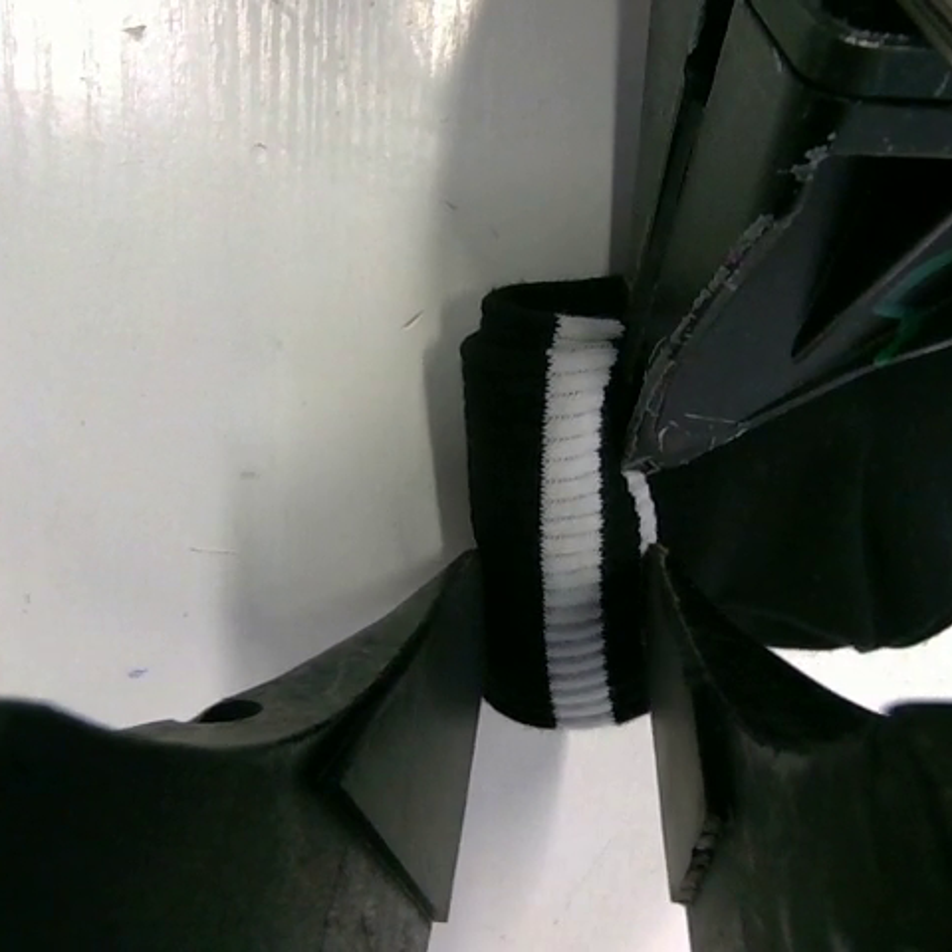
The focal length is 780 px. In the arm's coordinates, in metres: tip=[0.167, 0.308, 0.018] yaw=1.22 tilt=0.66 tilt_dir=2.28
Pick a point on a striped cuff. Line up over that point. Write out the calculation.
Striped cuff: at (548, 498)
Where the gripper would land: (565, 568)
Gap right in the image ~ -0.007 m
Gap up in the image ~ 0.019 m
Image right, in the arm's axes = (cos(yaw), sin(yaw)) = (cos(1.22), sin(1.22)) = (0.344, 0.939)
Image up, in the arm's axes = (-sin(yaw), cos(yaw)) = (-0.939, 0.344)
Move = gap right * image right + gap up * image up = -0.007 * (0.344, 0.939) + 0.019 * (-0.939, 0.344) = (-0.020, 0.000) m
Target = tip + move = (0.167, 0.308) + (-0.020, 0.000) = (0.147, 0.308) m
Distance to move = sqrt((-0.020)**2 + 0.000**2) = 0.02000 m
Lined up before the move (within 0.02 m)? 0.02000 >= 0.02, so no
